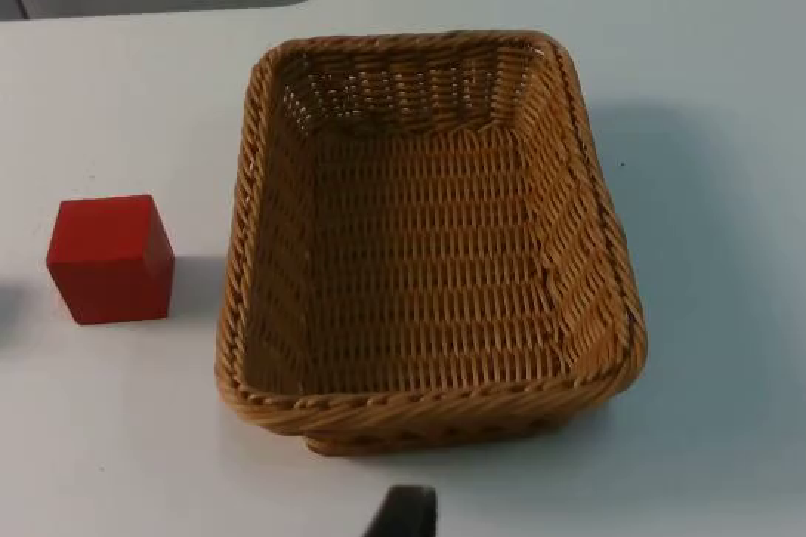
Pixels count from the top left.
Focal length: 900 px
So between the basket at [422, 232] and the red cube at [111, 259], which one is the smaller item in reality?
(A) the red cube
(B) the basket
A
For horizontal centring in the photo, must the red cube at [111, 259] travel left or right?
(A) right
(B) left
A
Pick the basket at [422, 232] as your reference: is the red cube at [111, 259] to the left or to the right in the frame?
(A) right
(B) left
B
